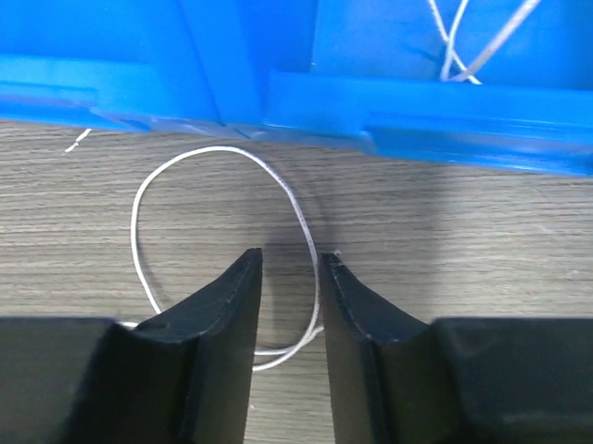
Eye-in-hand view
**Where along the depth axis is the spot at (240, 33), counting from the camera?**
Maybe 78 mm.

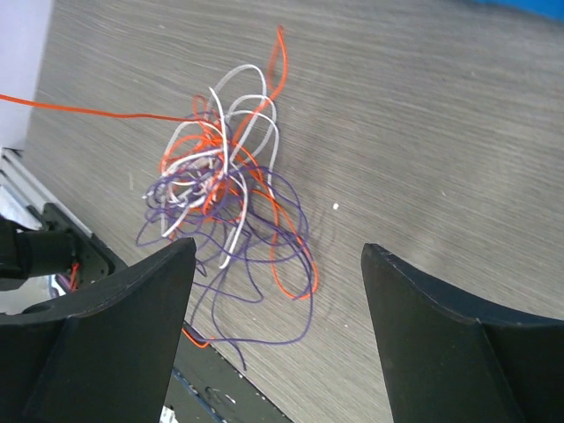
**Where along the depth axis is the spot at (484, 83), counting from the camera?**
Maybe 225 mm.

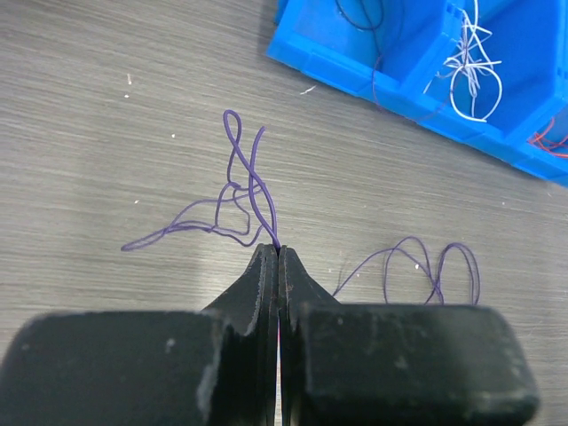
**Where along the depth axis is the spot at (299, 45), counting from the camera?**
Maybe 333 mm.

